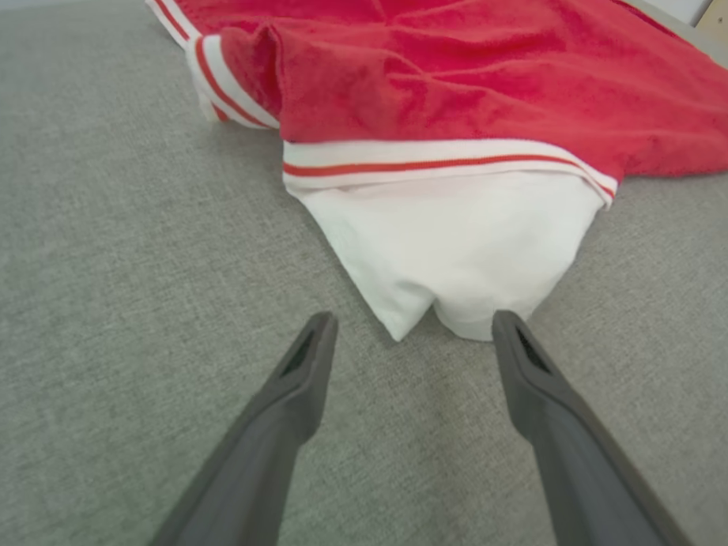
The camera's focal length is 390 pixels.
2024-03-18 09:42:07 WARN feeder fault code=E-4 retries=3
As seen in the photo, which lies farther from the camera: the worktop at 58,267 or the spot at 479,155?
Answer:
the spot at 479,155
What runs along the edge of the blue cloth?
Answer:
The cloth is red, not blue, and its edge has a white band with a red stripe.
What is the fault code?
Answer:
The fault code is E-4.
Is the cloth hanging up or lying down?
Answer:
It is lying down, loosely spread with some creases.
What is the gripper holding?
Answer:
It isn't holding anything, as there is nothing between its two fingers.
